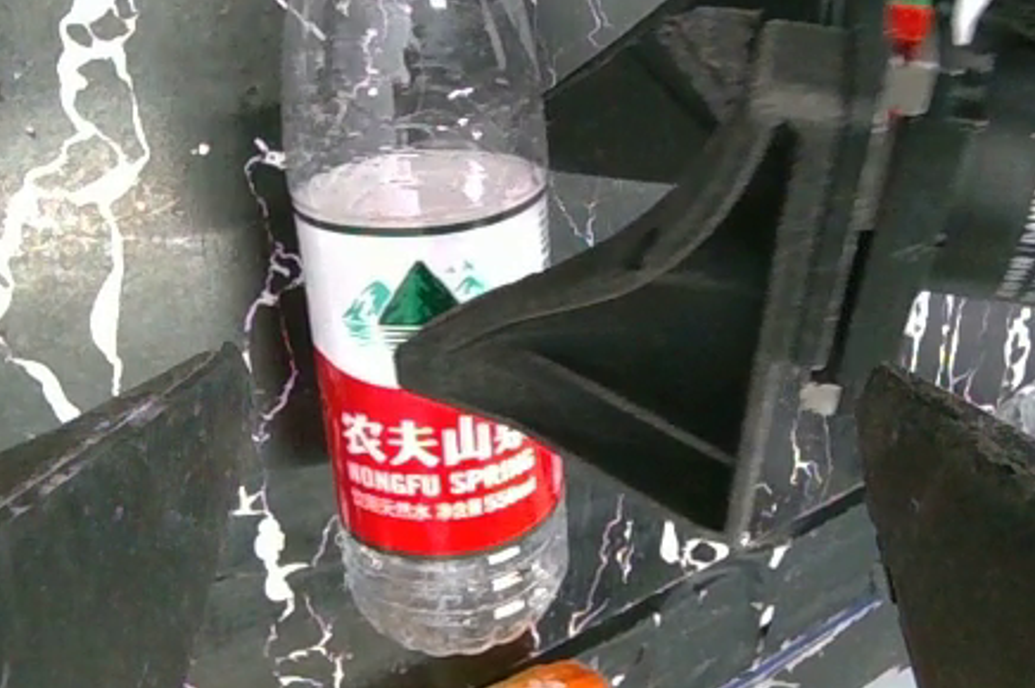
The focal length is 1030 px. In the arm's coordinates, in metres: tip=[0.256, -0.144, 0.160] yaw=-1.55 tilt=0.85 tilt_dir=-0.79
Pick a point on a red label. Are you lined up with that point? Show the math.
Red label: pixel (449, 482)
Going straight down, the gripper lands at: (194, 168)
Error right in the image ≈ 0.032 m
Error up in the image ≈ -0.074 m
Image right, in the arm's axes = (cos(yaw), sin(yaw)) = (cos(-1.55), sin(-1.55)) = (0.021, -1.000)
Image up, in the arm's axes = (-sin(yaw), cos(yaw)) = (1.000, 0.021)
Move = error right × image right + error up × image up = 0.032 × (0.021, -1.000) + (-0.074) × (1.000, 0.021) = (-0.073, -0.034) m
Goal = tip + move = (0.256, -0.144) + (-0.073, -0.034) = (0.183, -0.178) m
Distance to move = √((-0.073)² + (-0.034)²) = 0.081 m
Lined up (within 0.02 m)? 0.081 ≥ 0.02, so no
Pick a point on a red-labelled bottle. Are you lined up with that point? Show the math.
Red-labelled bottle: pixel (414, 67)
Going straight down, the gripper lands at: (194, 168)
Error right in the image ≈ 0.033 m
Error up in the image ≈ 0.028 m
Image right, in the arm's axes = (cos(yaw), sin(yaw)) = (cos(-1.55), sin(-1.55)) = (0.021, -1.000)
Image up, in the arm's axes = (-sin(yaw), cos(yaw)) = (1.000, 0.021)
Move = error right × image right + error up × image up = 0.033 × (0.021, -1.000) + 0.028 × (1.000, 0.021) = (0.029, -0.032) m
Goal = tip + move = (0.256, -0.144) + (0.029, -0.032) = (0.285, -0.176) m
Distance to move = √(0.029² + (-0.032)²) = 0.043 m
Lined up (within 0.02 m)? 0.043 ≥ 0.02, so no
